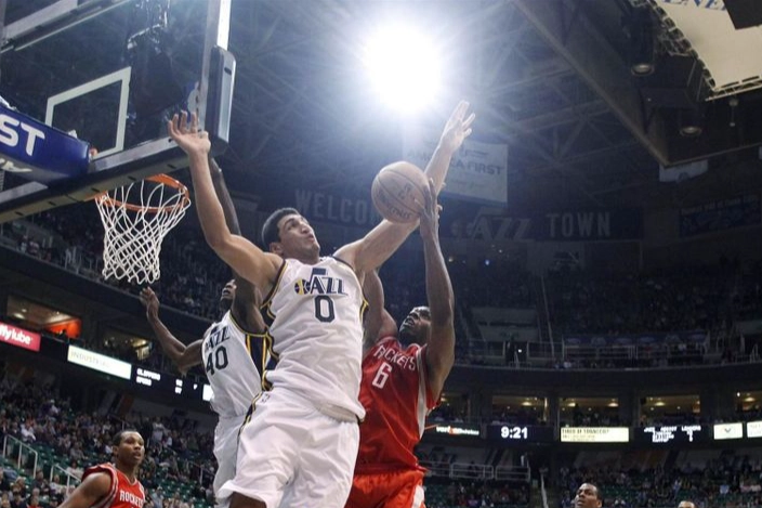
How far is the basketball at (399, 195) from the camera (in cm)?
446.9
